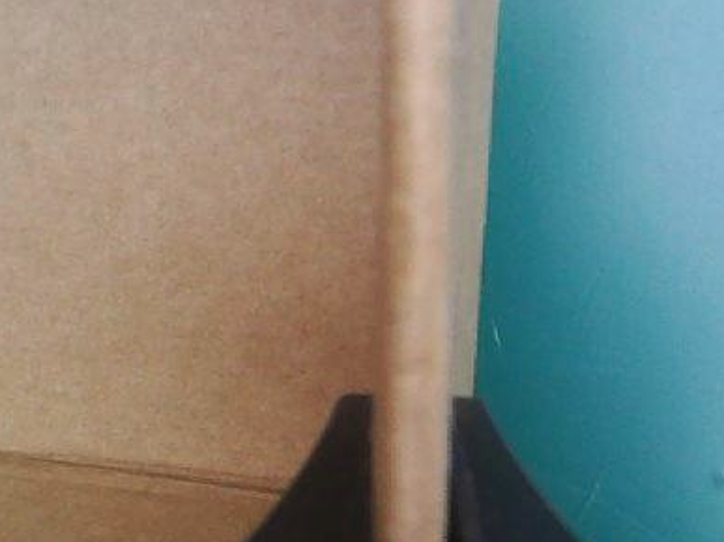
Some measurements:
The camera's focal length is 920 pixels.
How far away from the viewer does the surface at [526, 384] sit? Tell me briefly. Measured from the camera, the surface at [526, 384] is 11.3 in away.
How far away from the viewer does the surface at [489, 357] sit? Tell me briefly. Measured from the camera, the surface at [489, 357] is 11.4 in away.
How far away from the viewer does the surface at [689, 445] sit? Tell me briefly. Measured from the camera, the surface at [689, 445] is 10.8 in away.
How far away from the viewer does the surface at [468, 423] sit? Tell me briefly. Measured from the camera, the surface at [468, 423] is 4.3 in away.
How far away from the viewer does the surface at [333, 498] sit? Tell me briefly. Measured from the camera, the surface at [333, 498] is 3.7 in away.
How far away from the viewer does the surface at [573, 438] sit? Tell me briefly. Measured from the camera, the surface at [573, 438] is 11.2 in away.
